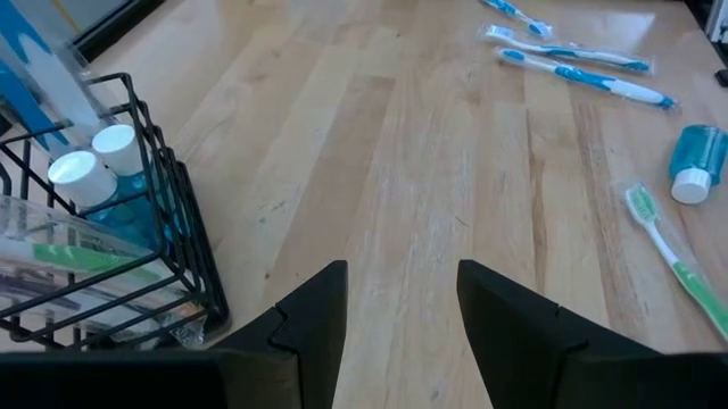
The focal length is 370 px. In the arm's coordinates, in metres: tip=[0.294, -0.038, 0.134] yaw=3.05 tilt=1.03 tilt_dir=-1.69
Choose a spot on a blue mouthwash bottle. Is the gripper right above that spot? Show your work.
Blue mouthwash bottle: pixel (84, 181)
Going straight down, the gripper lands at: (372, 387)
Error right in the picture ~ -0.149 m
Error up in the picture ~ 0.070 m
Picture right, in the arm's axes = (cos(yaw), sin(yaw)) = (cos(3.05), sin(3.05)) = (-0.996, 0.091)
Picture up, in the arm's axes = (-sin(yaw), cos(yaw)) = (-0.091, -0.996)
Move = error right * picture right + error up * picture up = -0.149 * (-0.996, 0.091) + 0.070 * (-0.091, -0.996) = (0.142, -0.083) m
New position = tip + move = (0.294, -0.038) + (0.142, -0.083) = (0.436, -0.121) m
Distance to move = sqrt(0.142**2 + (-0.083)**2) = 0.164 m
Lined up (within 0.02 m)? 0.164 >= 0.02, so no
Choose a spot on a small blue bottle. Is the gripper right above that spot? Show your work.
Small blue bottle: pixel (701, 147)
Going straight down, the gripper lands at: (372, 387)
Error right in the picture ~ 0.284 m
Error up in the picture ~ 0.187 m
Picture right, in the arm's axes = (cos(yaw), sin(yaw)) = (cos(3.05), sin(3.05)) = (-0.996, 0.091)
Picture up, in the arm's axes = (-sin(yaw), cos(yaw)) = (-0.091, -0.996)
Move = error right * picture right + error up * picture up = 0.284 * (-0.996, 0.091) + 0.187 * (-0.091, -0.996) = (-0.300, -0.160) m
New position = tip + move = (0.294, -0.038) + (-0.300, -0.160) = (-0.006, -0.198) m
Distance to move = sqrt((-0.300)**2 + (-0.160)**2) = 0.340 m
Lined up (within 0.02 m)? 0.340 >= 0.02, so no
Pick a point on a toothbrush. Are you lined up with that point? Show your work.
Toothbrush: pixel (610, 84)
Going straight down, the gripper lands at: (372, 387)
Error right in the picture ~ 0.255 m
Error up in the picture ~ 0.296 m
Picture right, in the arm's axes = (cos(yaw), sin(yaw)) = (cos(3.05), sin(3.05)) = (-0.996, 0.091)
Picture up, in the arm's axes = (-sin(yaw), cos(yaw)) = (-0.091, -0.996)
Move = error right * picture right + error up * picture up = 0.255 * (-0.996, 0.091) + 0.296 * (-0.091, -0.996) = (-0.281, -0.272) m
New position = tip + move = (0.294, -0.038) + (-0.281, -0.272) = (0.013, -0.310) m
Distance to move = sqrt((-0.281)**2 + (-0.272)**2) = 0.391 m
Lined up (within 0.02 m)? 0.391 >= 0.02, so no
